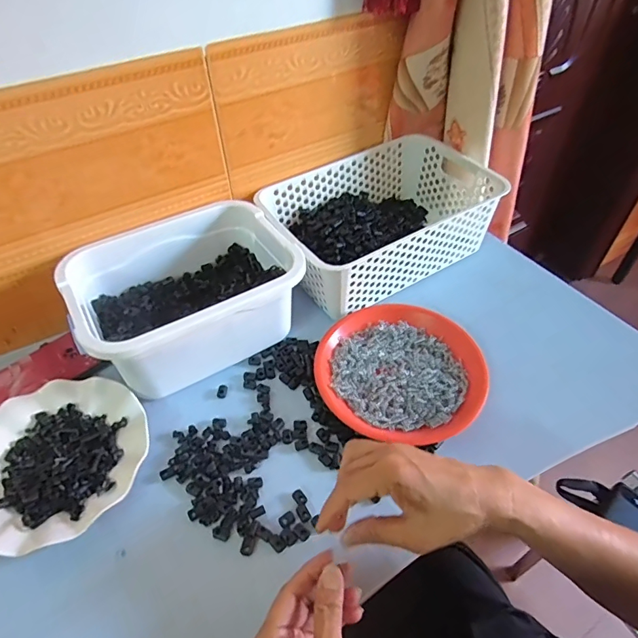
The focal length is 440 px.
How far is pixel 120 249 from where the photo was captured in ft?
1.785

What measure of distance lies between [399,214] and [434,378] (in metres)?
0.306

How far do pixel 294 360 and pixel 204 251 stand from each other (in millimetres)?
203

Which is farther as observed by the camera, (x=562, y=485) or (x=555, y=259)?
(x=555, y=259)

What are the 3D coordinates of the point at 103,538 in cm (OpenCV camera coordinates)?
(-19.7, 20.1, 40.6)

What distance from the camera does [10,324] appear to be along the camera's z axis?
0.545 m

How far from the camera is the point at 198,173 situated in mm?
560

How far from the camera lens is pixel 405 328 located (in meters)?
0.571

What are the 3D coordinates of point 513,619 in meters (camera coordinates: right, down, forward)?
(0.227, 0.351, 0.519)

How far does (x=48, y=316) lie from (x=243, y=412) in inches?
11.29

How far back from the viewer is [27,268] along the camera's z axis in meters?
0.524

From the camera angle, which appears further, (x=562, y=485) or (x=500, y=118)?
(x=562, y=485)

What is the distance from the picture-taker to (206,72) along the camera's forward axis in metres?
0.491

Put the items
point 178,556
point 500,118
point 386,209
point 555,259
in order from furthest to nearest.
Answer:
point 555,259 → point 386,209 → point 500,118 → point 178,556

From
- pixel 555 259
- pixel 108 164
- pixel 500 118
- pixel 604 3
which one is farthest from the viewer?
pixel 555 259

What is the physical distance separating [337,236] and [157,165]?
0.246m

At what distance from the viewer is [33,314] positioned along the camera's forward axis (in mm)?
556

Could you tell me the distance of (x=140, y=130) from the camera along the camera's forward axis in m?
0.490

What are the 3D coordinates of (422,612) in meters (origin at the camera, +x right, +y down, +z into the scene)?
(0.110, 0.313, 0.475)

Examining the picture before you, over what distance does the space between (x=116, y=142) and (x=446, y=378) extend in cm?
45.4

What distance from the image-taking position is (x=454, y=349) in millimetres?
543

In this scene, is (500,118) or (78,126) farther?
(500,118)

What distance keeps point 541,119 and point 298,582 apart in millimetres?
1357
